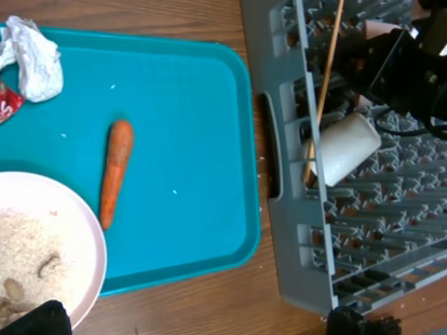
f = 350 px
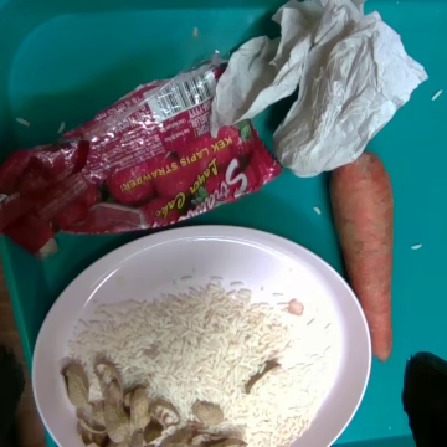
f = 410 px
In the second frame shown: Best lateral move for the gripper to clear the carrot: left.
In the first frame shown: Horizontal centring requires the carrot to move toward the right.
